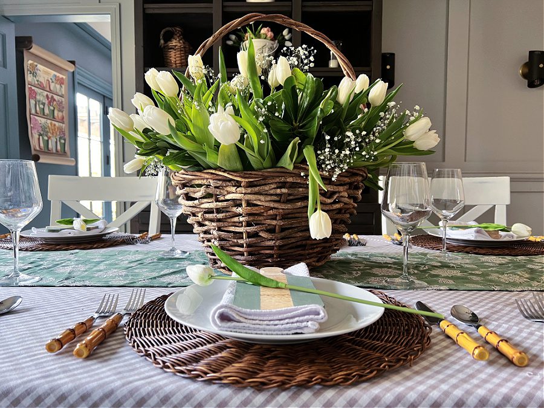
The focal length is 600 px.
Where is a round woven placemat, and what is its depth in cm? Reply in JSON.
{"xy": [275, 358], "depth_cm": 70.0}
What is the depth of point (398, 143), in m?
1.161
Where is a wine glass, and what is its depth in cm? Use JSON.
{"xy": [407, 210], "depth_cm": 103.7}
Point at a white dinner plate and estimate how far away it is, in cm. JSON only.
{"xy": [327, 328], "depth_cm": 74.5}
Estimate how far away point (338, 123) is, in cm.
105.6
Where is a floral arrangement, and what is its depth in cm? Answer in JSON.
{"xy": [273, 122], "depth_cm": 98.7}
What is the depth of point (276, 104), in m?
1.037
